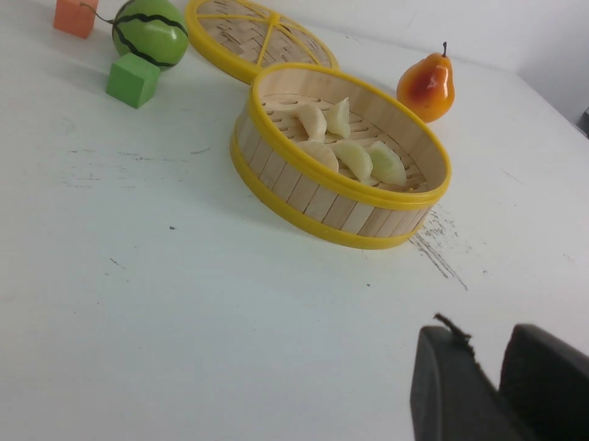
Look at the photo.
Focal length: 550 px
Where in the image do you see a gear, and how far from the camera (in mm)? I can't see the gear here.
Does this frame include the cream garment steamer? No.
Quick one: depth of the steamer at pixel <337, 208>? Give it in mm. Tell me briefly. Somewhere near 494 mm.
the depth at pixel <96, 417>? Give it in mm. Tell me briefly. It's about 307 mm away.
